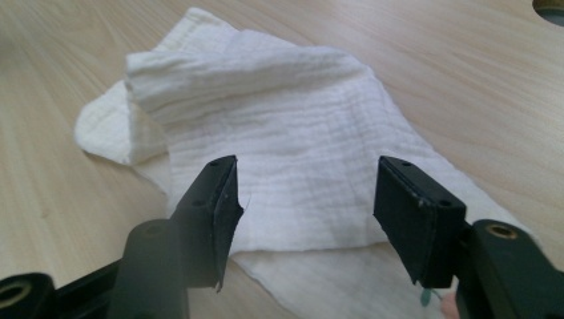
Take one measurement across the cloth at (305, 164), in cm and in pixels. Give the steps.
True span ≈ 13.9 cm
Opposite edges: (233, 256), (374, 76)
Span in pixels = √((374 - 233)² + (256 - 76)²) = 229 px
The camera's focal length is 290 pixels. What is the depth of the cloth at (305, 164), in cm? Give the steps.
Depth = focal length · true span / span in pixels = 290 · 13.9 / 229 = 17.6 cm
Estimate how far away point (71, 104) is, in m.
0.23
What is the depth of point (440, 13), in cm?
22.4
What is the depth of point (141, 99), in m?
0.15
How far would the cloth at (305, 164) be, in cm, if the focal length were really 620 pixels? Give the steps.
Depth = focal length · true span / span in pixels = 620 · 13.9 / 229 = 37.6 cm
